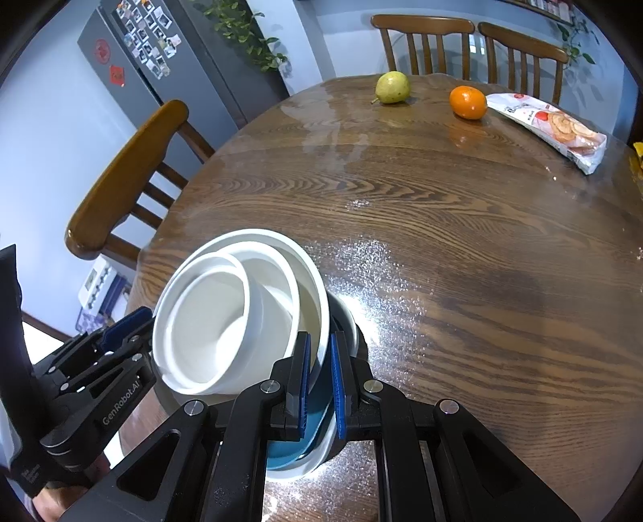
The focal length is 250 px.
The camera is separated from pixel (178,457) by 4.5cm.
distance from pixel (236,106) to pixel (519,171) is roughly 115.5cm
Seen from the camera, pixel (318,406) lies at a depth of 13.6cm.
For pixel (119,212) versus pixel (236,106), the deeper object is pixel (236,106).
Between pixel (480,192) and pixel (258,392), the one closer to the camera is pixel (258,392).
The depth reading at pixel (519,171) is 20.8cm.
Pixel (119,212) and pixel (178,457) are 45.4cm apart.
